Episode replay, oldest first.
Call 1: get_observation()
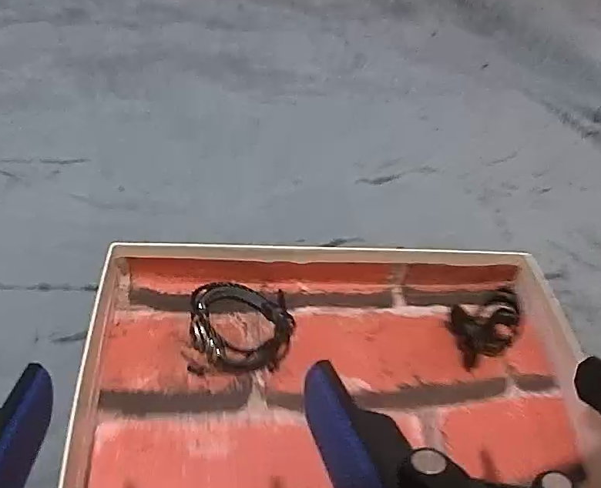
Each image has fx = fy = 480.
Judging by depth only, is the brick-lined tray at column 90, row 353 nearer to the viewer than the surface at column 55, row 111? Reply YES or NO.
YES
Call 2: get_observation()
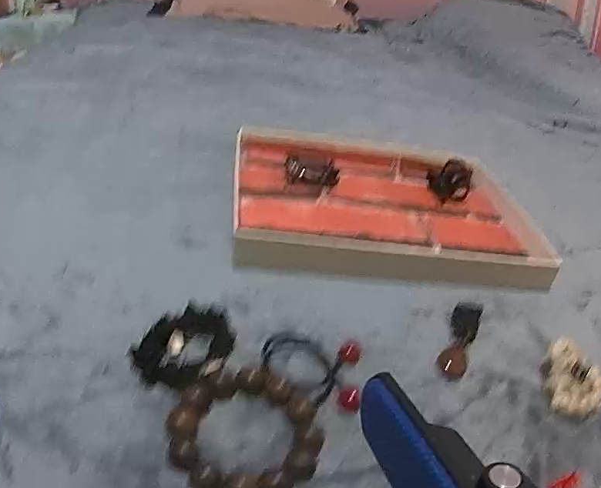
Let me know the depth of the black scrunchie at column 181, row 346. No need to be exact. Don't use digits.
three hundred eighteen millimetres
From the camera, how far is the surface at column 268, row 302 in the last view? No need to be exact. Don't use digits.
three hundred seventy-three millimetres
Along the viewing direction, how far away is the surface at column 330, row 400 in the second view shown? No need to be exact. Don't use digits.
three hundred four millimetres
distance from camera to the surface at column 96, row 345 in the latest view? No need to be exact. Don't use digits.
three hundred two millimetres
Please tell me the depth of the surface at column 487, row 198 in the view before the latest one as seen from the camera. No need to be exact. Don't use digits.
four hundred eighty-three millimetres
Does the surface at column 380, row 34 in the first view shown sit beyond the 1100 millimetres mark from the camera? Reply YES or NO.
NO
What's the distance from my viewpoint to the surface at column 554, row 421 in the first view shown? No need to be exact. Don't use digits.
two hundred ninety-five millimetres
